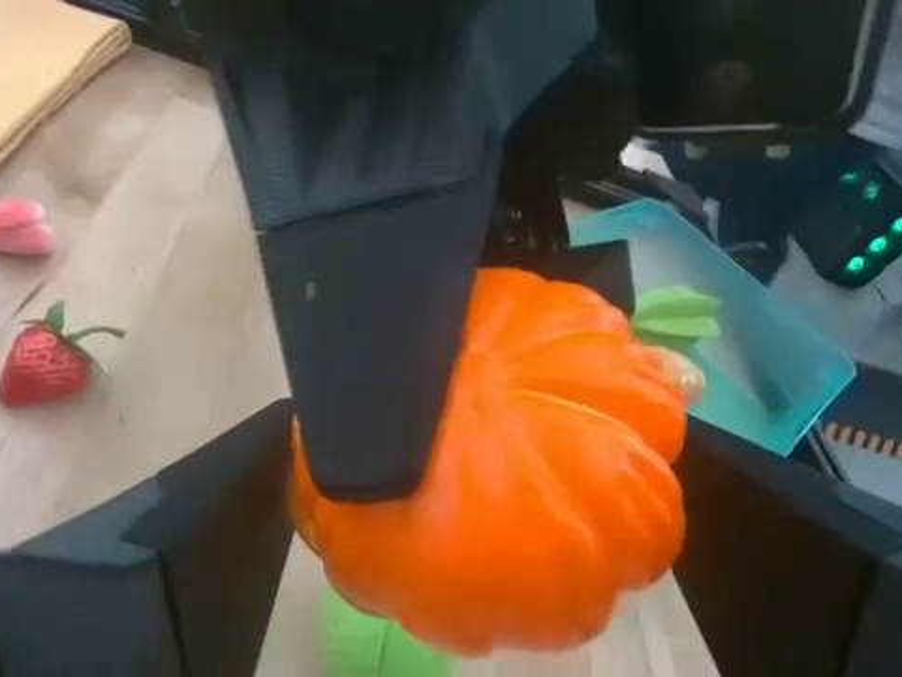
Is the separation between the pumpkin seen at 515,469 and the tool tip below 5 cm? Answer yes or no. Yes
